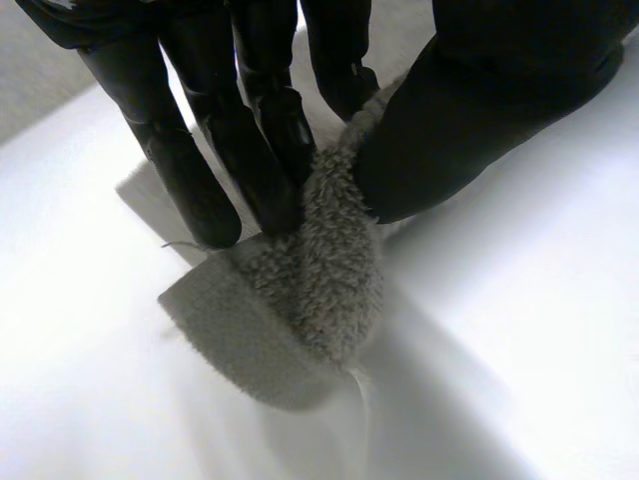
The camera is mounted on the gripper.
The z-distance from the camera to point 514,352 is 21 cm.
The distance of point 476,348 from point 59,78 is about 70 cm.
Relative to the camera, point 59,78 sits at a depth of 60 cm.
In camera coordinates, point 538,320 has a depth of 22 cm.
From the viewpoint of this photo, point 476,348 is 22 cm away.
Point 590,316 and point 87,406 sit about 33 cm from each other.
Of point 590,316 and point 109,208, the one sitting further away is point 109,208.
